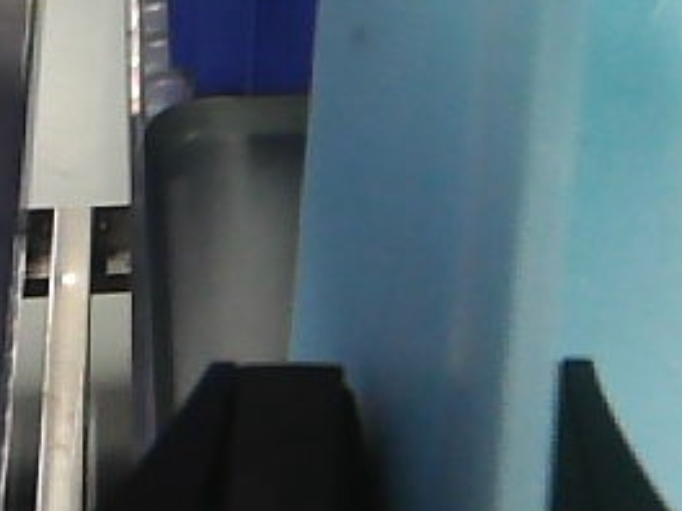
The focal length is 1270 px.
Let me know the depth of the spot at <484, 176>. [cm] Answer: Somewhere near 11 centimetres.
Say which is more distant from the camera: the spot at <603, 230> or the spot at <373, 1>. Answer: That would be the spot at <603, 230>.
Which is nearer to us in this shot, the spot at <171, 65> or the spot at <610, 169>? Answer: The spot at <610, 169>, I think.
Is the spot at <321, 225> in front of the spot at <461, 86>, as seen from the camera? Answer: no
